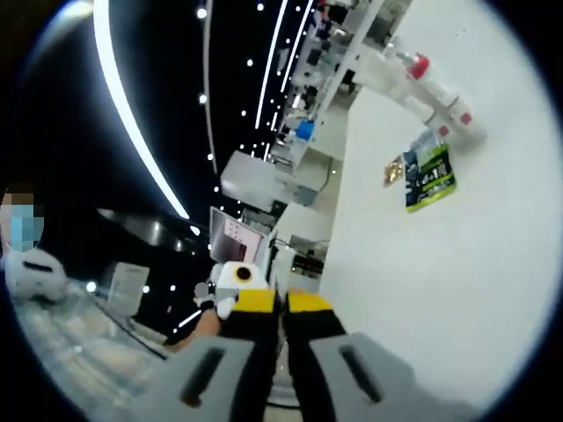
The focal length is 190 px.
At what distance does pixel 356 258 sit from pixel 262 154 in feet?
17.190

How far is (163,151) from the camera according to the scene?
8.230 ft

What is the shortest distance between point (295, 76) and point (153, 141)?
449.3 cm

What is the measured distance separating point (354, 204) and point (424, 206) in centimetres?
28.5

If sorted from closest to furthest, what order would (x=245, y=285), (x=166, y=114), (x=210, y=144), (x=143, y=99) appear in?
(x=245, y=285)
(x=143, y=99)
(x=166, y=114)
(x=210, y=144)

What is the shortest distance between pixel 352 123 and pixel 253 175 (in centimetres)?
409.2

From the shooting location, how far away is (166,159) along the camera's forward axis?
2.698m

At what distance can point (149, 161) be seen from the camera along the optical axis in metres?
1.749

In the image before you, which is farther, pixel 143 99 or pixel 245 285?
pixel 143 99

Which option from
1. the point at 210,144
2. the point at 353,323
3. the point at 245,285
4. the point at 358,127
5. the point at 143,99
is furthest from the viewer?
the point at 210,144

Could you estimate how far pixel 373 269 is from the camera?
31.2cm

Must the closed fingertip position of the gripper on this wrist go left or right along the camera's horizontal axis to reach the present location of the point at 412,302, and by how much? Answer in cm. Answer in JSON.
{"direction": "right", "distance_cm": 17.0}

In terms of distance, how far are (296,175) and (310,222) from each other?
6.105ft

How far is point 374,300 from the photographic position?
26.8 cm

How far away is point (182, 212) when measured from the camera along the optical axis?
10.531 feet

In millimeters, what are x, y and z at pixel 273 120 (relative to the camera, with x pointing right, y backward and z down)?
(-263, -5172, -2696)

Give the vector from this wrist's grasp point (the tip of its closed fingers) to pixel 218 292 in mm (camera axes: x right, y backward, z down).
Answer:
(-100, -102, 62)

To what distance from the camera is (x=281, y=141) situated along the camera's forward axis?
16.386 ft

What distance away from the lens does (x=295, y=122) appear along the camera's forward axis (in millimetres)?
4347

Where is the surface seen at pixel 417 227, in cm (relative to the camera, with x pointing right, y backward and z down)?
(21.6, -23.5, 2.9)

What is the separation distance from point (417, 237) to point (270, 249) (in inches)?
17.53

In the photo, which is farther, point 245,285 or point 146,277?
point 146,277

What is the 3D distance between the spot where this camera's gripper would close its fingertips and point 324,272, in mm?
449

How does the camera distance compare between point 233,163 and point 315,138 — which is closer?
point 315,138

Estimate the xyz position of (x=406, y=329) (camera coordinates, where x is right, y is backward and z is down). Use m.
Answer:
(0.170, -0.166, 0.163)

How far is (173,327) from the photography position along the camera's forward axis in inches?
156.22

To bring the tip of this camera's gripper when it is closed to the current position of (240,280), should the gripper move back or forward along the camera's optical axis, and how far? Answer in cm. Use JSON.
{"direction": "forward", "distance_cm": 12.0}
